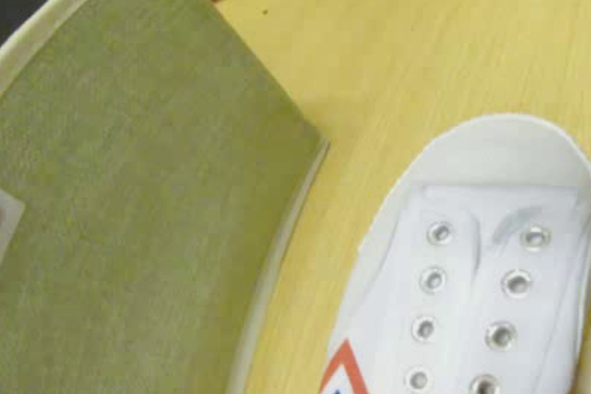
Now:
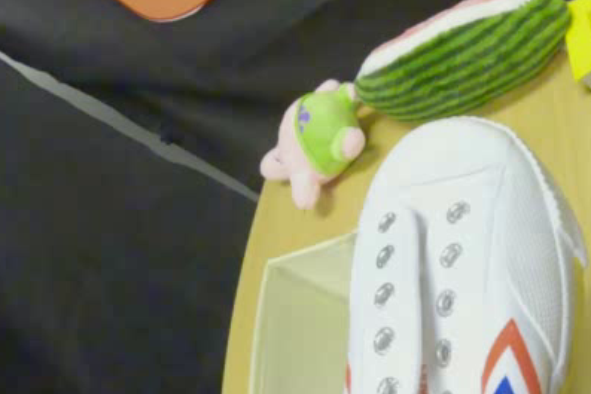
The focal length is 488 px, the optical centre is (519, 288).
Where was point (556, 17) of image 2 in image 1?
out of view
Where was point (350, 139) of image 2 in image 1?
out of view
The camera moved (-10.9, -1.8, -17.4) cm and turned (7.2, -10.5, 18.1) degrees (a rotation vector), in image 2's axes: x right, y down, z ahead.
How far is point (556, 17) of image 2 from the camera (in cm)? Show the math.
Same point in image 1: out of view, so can't triangulate
Depth by eye ≈ 50.5 cm
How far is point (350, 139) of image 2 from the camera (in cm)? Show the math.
Same point in image 1: out of view, so can't triangulate
Depth by eye ≈ 61.9 cm
